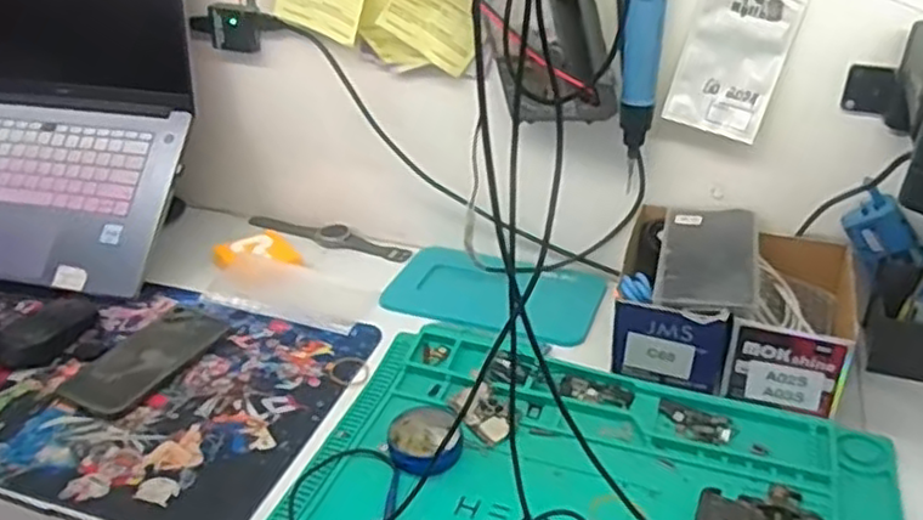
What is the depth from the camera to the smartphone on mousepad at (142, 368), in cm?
76.3
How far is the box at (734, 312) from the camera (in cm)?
74.8
